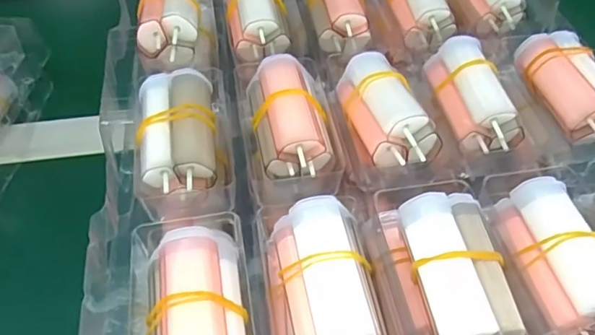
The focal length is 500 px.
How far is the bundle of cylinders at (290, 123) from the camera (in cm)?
25.7
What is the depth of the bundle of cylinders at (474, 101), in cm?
26.9
